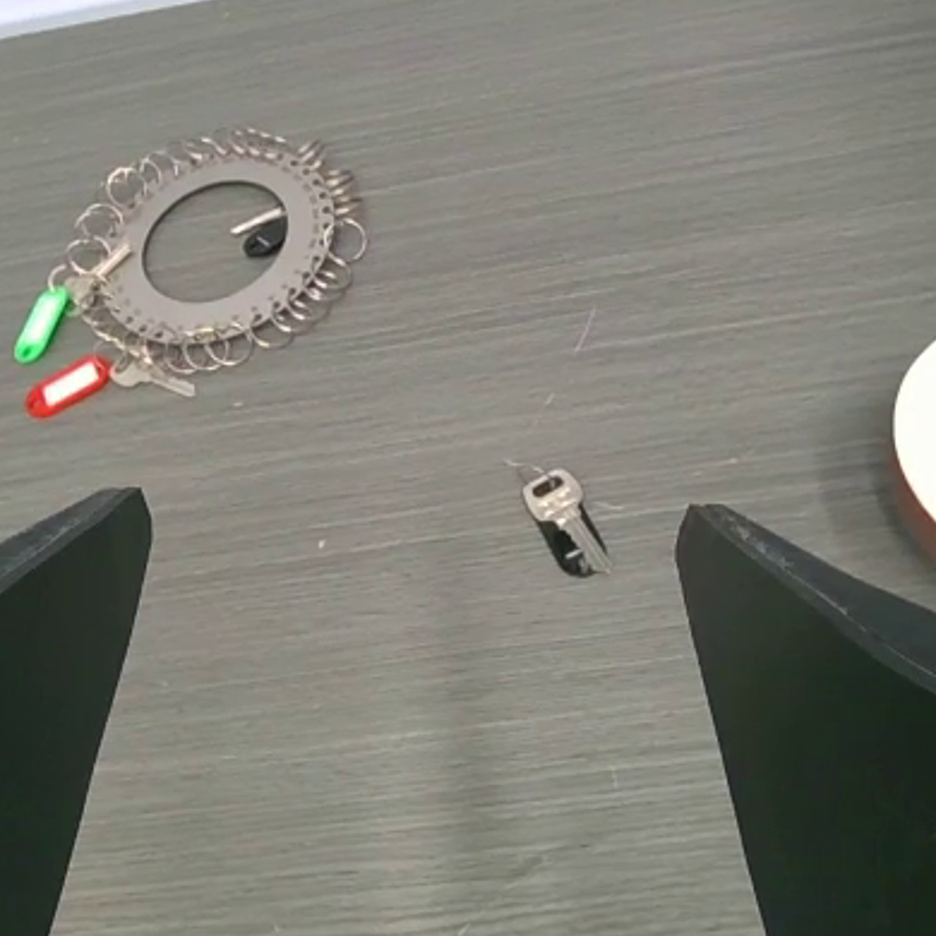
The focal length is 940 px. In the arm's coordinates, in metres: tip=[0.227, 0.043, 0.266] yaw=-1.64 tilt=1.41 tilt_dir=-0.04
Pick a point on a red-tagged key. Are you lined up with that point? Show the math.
Red-tagged key: at (80, 378)
Where the gripper would land if it went straight down: (528, 786)
Gap right in the image ≈ -0.223 m
Gap up in the image ≈ 0.204 m
Image right, in the arm's axes = (cos(yaw), sin(yaw)) = (cos(-1.64), sin(-1.64)) = (-0.069, -0.998)
Image up, in the arm's axes = (-sin(yaw), cos(yaw)) = (0.998, -0.069)
Move = gap right × image right + gap up × image up = -0.223 × (-0.069, -0.998) + 0.204 × (0.998, -0.069) = (0.219, 0.208) m
Target = tip + move = (0.227, 0.043) + (0.219, 0.208) = (0.446, 0.251) m
Length of the move = √(0.219² + 0.208²) = 0.302 m
Lined up (within 0.02 m)? 0.302 ≥ 0.02, so no
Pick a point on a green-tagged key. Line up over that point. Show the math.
Green-tagged key: at (49, 306)
Where the gripper would land if it went straight down: (528, 786)
Gap right in the image ≈ -0.248 m
Gap up in the image ≈ 0.250 m
Image right, in the arm's axes = (cos(yaw), sin(yaw)) = (cos(-1.64), sin(-1.64)) = (-0.069, -0.998)
Image up, in the arm's axes = (-sin(yaw), cos(yaw)) = (0.998, -0.069)
Move = gap right × image right + gap up × image up = -0.248 × (-0.069, -0.998) + 0.250 × (0.998, -0.069) = (0.267, 0.230) m
Target = tip + move = (0.227, 0.043) + (0.267, 0.230) = (0.494, 0.273) m
Length of the move = √(0.267² + 0.230²) = 0.352 m
Already lined up (within 0.02 m)? 0.352 ≥ 0.02, so no
